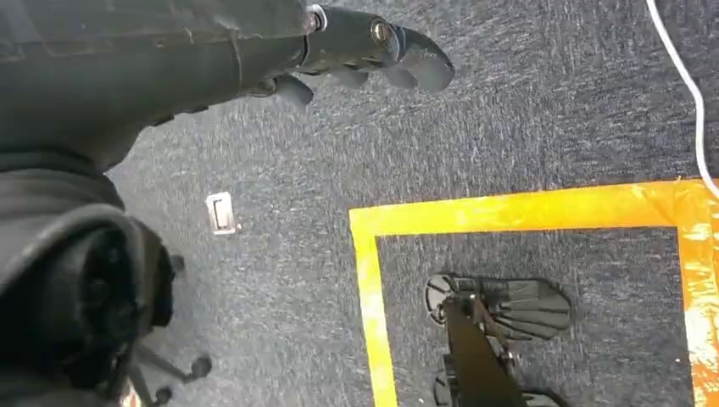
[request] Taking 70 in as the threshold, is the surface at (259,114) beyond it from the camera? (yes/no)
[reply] No.
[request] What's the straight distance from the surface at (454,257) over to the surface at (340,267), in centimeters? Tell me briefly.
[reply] Straight-line distance, the surface at (454,257) to the surface at (340,267): 24.0 cm.
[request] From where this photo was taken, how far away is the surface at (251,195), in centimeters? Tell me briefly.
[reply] The distance from the camera to the surface at (251,195) is 85.2 cm.
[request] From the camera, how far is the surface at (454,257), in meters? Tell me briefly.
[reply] The range from the camera to the surface at (454,257) is 0.606 m.
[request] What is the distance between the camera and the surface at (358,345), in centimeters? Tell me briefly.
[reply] The surface at (358,345) sits 73.3 cm from the camera.
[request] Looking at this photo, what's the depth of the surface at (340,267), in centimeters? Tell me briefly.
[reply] Looking through the camera, the surface at (340,267) is about 73.6 cm away.
